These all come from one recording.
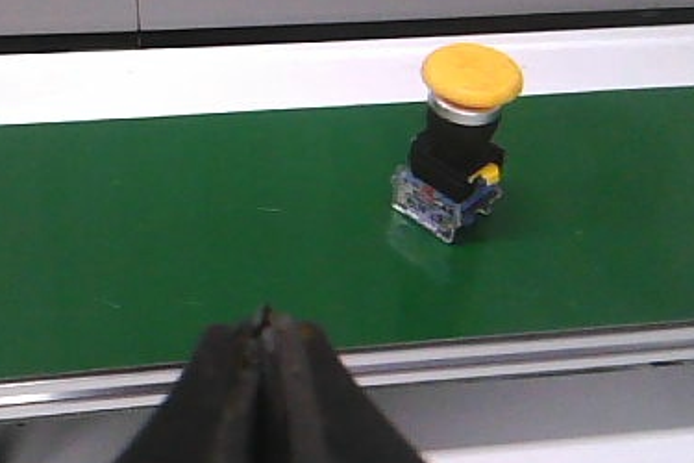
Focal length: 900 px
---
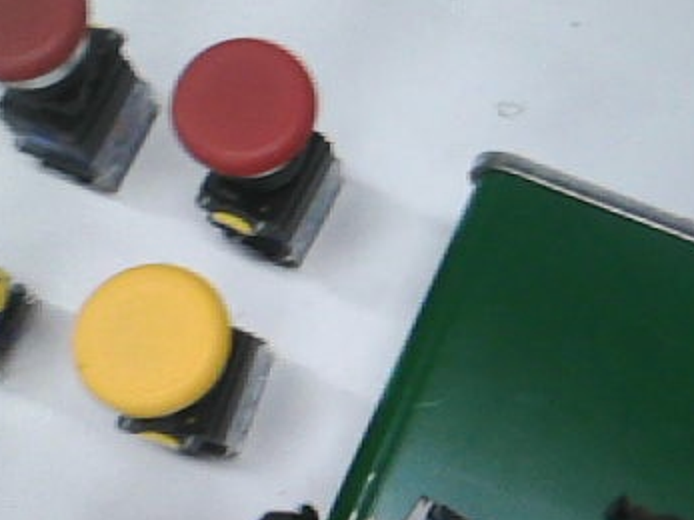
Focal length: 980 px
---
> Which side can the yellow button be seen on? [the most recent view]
left
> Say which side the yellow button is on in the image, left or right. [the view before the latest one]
right
